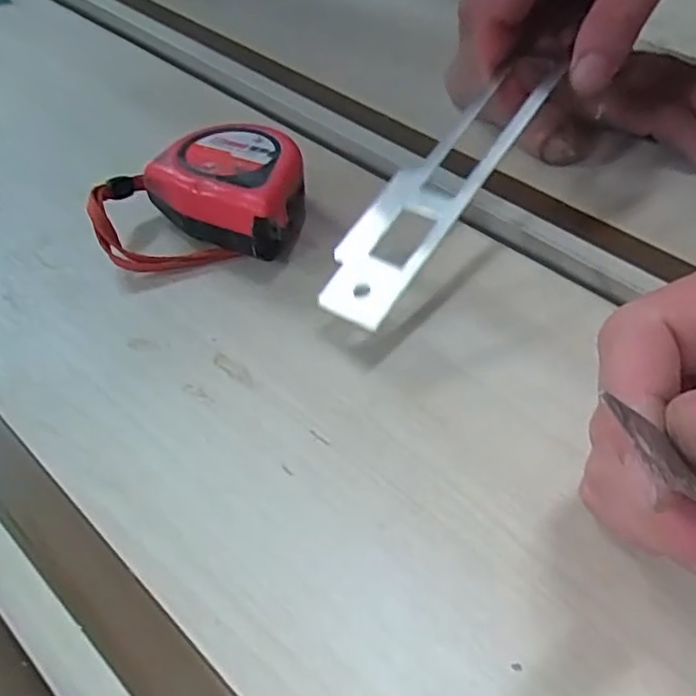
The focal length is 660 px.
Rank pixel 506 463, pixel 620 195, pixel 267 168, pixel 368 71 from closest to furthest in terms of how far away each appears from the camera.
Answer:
pixel 506 463 → pixel 267 168 → pixel 620 195 → pixel 368 71

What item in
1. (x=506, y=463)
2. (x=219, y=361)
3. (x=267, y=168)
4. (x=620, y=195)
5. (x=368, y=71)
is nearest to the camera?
(x=506, y=463)

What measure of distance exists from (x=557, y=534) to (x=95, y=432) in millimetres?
164

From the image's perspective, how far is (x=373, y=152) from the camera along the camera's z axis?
0.37 meters

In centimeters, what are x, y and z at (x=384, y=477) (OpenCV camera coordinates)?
(1.3, 4.5, 22.7)

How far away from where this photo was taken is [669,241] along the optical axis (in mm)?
318

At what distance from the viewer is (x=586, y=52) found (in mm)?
282

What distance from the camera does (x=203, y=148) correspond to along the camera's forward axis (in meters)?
0.31

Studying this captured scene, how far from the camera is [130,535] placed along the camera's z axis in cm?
20.9

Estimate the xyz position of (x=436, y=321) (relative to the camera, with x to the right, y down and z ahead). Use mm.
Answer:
(38, -11, 279)

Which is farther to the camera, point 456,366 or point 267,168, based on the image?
point 267,168

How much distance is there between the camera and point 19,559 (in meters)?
0.20

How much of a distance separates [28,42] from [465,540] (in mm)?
446

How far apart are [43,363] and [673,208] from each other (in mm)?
309

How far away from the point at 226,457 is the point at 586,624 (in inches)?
5.02

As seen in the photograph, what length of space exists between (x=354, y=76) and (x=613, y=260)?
0.987 ft

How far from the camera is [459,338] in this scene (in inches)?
10.77

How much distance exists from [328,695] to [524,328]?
0.16 metres

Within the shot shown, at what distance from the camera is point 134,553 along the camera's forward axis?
0.20m

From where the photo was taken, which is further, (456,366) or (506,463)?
(456,366)

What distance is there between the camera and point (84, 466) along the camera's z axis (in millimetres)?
227

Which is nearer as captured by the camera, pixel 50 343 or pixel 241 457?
pixel 241 457

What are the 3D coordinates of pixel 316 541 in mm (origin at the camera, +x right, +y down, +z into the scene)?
(-10, 62, 209)
